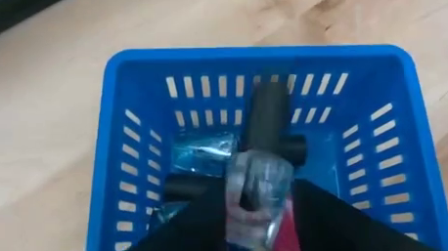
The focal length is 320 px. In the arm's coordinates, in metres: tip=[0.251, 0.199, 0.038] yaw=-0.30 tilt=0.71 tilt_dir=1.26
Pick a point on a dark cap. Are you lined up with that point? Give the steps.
Dark cap: pixel (293, 149)
Going straight down, the gripper lands at: (263, 191)
Error right in the image ≈ 0.014 m
Error up in the image ≈ 0.018 m
Image right, in the arm's axes = (cos(yaw), sin(yaw)) = (cos(-0.30), sin(-0.30)) = (0.955, -0.296)
Image up, in the arm's axes = (-sin(yaw), cos(yaw)) = (0.296, 0.955)
Move = error right × image right + error up × image up = 0.014 × (0.955, -0.296) + 0.018 × (0.296, 0.955) = (0.019, 0.013) m
Goal = tip + move = (0.251, 0.199) + (0.019, 0.013) = (0.270, 0.212) m
Distance to move = √(0.019² + 0.013²) = 0.023 m
Lined up (within 0.02 m)? 0.023 ≥ 0.02, so no
